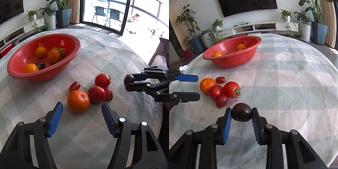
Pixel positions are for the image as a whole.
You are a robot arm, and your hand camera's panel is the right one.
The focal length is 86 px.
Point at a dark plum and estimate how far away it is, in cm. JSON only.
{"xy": [241, 114], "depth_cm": 10.9}
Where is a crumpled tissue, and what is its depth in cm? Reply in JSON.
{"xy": [183, 68], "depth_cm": 35.0}
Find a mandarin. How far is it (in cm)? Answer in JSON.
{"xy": [207, 85], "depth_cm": 18.2}
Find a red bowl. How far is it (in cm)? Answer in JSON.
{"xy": [229, 62], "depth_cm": 21.4}
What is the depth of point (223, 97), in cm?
16.0
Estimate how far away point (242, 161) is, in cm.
8.6
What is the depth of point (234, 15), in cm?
160.2
